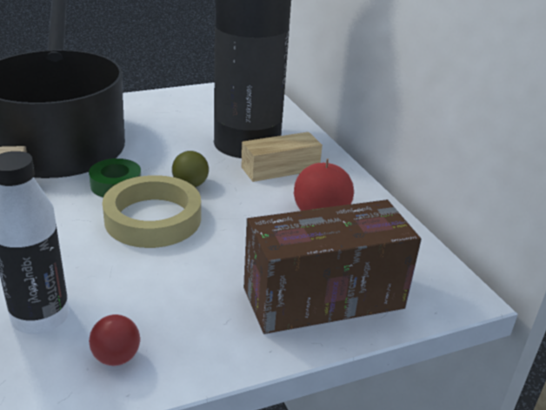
Question: Along the viewing direction, how far away is the box located at <328, 264>?
Answer: 51.8 cm.

Question: Between the ball located at <190, 167> and the box located at <328, 264>, how far is it?
Answer: 24.6 cm.

Question: Can you tell how far the ball located at <190, 167> is from the camera?
Answer: 70.2 cm.

Question: In three-dimensional space, how far apart are the surface at <55, 272> and the surface at <88, 408>?
Answer: 11.2 cm.

Question: What's the distance to the surface at <88, 408> from the camera position?
Answer: 46.4 cm.

Question: Camera-to-surface at <421, 357> range?
Answer: 56.1 cm.

Question: Let me check the distance from the surface at <250, 151> to the surface at <421, 357>.
Answer: 30.5 cm.

Question: Range to the surface at <43, 133>?
Answer: 69.6 cm.

